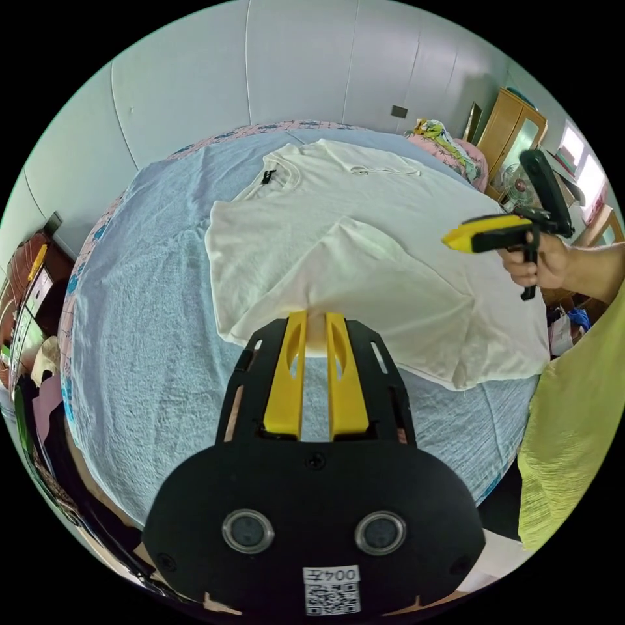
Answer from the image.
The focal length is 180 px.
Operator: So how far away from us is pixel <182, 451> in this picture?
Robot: 147 mm.
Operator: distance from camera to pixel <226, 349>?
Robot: 199 mm.
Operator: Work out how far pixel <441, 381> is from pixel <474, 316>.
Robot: 142 mm.
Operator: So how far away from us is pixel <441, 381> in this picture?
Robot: 183 mm.
